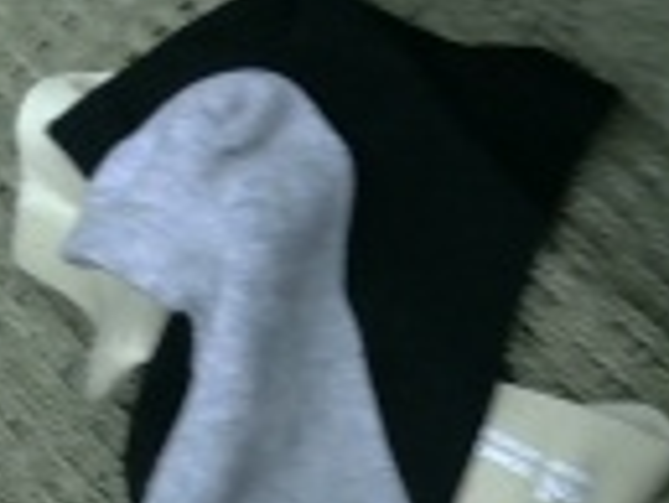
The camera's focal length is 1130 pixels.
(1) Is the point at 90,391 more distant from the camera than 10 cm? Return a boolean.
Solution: True
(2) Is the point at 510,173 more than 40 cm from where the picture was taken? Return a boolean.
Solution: False
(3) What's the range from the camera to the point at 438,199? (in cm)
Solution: 28.2 cm.
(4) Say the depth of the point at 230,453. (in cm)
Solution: 22.9 cm.
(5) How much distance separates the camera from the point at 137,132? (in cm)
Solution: 26.2 cm.
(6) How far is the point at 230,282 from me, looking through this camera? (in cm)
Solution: 23.7 cm.
